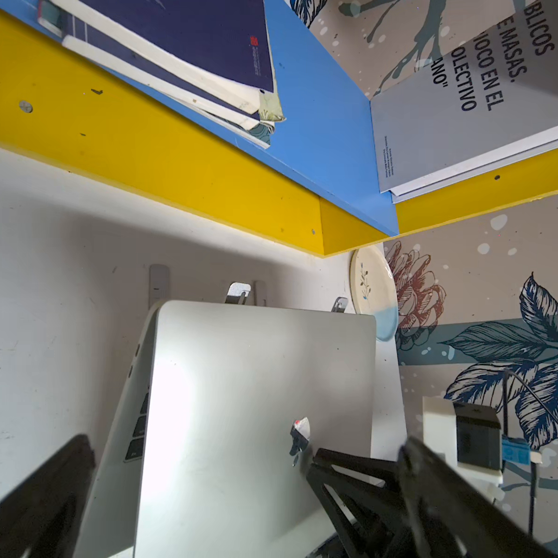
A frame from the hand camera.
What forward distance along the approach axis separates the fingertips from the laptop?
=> around 6.4 cm
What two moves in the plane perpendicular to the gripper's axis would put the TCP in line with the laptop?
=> left 3.2 cm; down 12.8 cm
